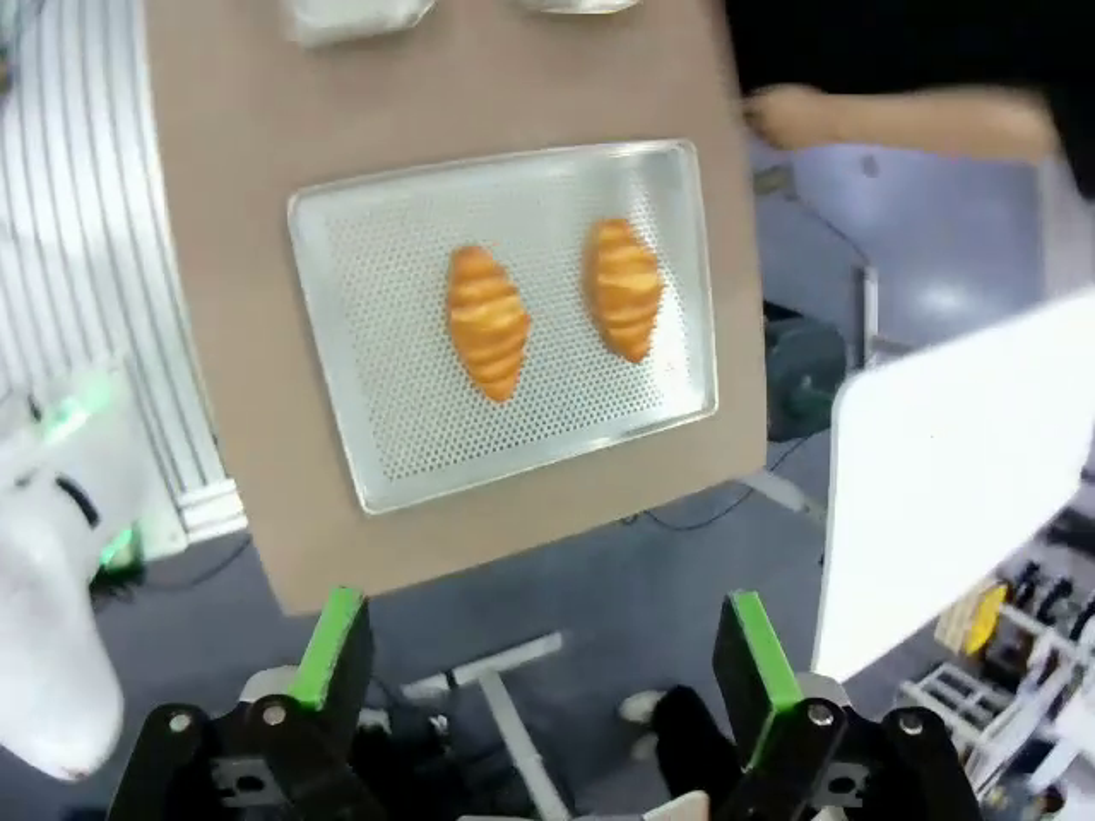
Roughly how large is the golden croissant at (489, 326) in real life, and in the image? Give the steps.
Physical span ≈ 13.0 cm
Opposite edges: (489, 255), (489, 397)
Apparent span = 397 - 255 = 142 px
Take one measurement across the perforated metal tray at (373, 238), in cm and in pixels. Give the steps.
Physical span ≈ 30.6 cm
Opposite edges: (486, 159), (547, 465)
Apparent span = sqrt((547 - 486)^2 + (465 - 159)^2) = 312 px
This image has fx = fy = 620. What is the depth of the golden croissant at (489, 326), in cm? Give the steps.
Depth = focal length * physical span / apparent span = 620 * 13.0 / 142 = 56.8 cm
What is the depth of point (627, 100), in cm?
56.8
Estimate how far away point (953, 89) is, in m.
0.485
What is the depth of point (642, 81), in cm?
56.8
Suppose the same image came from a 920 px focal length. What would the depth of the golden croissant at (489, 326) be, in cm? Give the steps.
Depth = focal length * physical span / apparent span = 920 * 13.0 / 142 = 84.2 cm
